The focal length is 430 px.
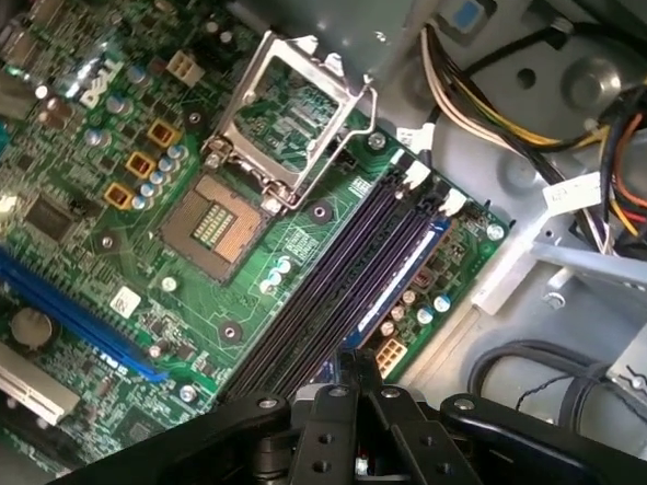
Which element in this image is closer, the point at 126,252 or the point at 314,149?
the point at 314,149

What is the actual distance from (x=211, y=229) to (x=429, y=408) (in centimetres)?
13.7

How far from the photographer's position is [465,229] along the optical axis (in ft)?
0.688

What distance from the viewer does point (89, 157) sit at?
0.683 feet

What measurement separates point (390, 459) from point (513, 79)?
190 millimetres

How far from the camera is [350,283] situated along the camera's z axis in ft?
0.678

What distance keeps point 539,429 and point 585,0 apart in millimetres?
207

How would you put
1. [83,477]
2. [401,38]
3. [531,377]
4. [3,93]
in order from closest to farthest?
[83,477], [401,38], [3,93], [531,377]

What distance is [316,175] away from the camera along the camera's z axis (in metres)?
0.205

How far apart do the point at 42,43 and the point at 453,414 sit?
0.235 m

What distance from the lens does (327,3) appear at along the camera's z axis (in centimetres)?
14.2

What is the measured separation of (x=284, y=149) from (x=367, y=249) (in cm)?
6.2

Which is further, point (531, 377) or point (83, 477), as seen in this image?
point (531, 377)

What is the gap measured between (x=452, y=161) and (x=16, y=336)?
0.232m

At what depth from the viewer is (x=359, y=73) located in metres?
0.179

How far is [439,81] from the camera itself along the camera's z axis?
196 millimetres

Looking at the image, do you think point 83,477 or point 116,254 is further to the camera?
point 116,254

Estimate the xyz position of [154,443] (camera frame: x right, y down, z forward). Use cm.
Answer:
(-3.6, 4.3, 9.0)

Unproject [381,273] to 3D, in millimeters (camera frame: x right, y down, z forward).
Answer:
(28, 15, 206)

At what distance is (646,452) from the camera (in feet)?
0.758

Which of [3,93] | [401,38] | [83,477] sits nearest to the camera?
[83,477]

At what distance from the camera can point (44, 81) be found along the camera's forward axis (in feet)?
0.670

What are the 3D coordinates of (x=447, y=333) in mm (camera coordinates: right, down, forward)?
(64, 47, 225)
